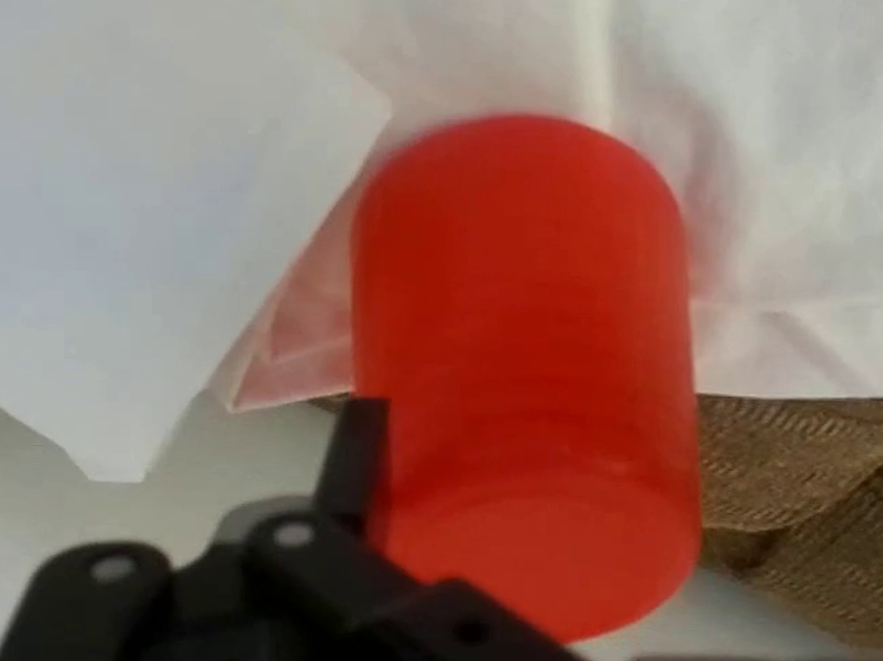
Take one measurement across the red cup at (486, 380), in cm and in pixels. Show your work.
Actual size: about 6.2 cm
Opposite edges: (356, 388), (692, 369)
Apparent size = sqrt((692 - 356)^2 + (388 - 369)^2) = 337 px
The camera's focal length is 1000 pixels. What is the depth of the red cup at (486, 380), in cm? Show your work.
Depth = focal length * actual size / apparent size = 1000 * 6.2 / 337 = 18.4 cm
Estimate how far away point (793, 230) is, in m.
0.22
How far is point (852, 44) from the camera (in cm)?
20.7
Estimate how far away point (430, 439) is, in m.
0.16
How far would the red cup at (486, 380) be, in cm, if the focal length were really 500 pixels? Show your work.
Depth = focal length * actual size / apparent size = 500 * 6.2 / 337 = 9.2 cm
